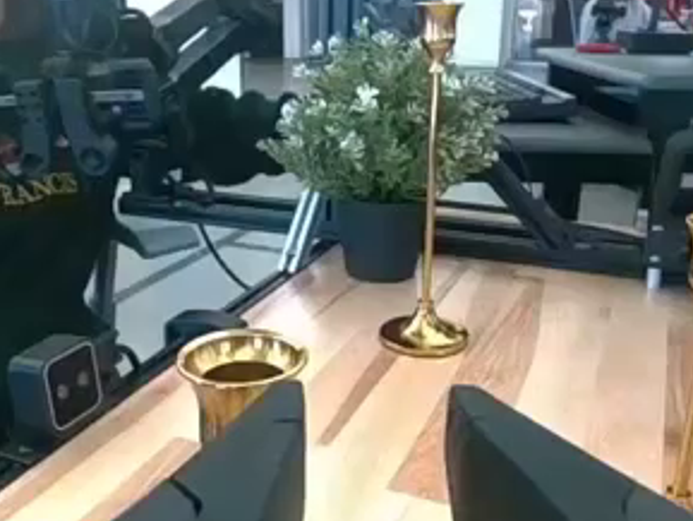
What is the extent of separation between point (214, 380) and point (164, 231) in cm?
72.4

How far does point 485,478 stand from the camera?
87mm

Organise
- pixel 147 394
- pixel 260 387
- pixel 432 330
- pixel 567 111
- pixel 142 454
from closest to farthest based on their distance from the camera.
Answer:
pixel 260 387
pixel 142 454
pixel 147 394
pixel 432 330
pixel 567 111

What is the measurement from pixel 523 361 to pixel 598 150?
56.0 cm

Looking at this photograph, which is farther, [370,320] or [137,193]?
[137,193]

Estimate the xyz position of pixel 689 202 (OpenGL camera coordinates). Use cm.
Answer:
(23.4, 3.9, -55.0)

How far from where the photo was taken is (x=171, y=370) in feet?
1.733

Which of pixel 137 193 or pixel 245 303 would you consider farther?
pixel 137 193

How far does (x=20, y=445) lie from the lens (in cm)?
42.8

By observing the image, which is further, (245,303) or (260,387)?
(245,303)

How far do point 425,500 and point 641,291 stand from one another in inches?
14.88

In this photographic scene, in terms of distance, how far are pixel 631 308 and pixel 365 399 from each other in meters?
0.279

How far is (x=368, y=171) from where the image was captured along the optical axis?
629mm

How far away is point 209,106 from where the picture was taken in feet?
2.868

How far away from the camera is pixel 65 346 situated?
43.7 centimetres

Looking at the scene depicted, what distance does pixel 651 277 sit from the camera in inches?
27.77

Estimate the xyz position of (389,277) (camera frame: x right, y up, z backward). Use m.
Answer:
(0.037, -0.015, -0.700)

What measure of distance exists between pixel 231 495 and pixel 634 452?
1.389 feet

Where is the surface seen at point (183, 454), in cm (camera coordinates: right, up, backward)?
(-9.1, -10.9, -42.9)

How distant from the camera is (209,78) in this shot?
0.922m

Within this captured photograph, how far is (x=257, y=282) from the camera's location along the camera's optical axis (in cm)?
68.8

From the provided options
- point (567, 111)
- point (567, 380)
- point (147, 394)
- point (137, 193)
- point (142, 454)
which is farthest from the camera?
point (567, 111)

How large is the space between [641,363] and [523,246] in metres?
0.222
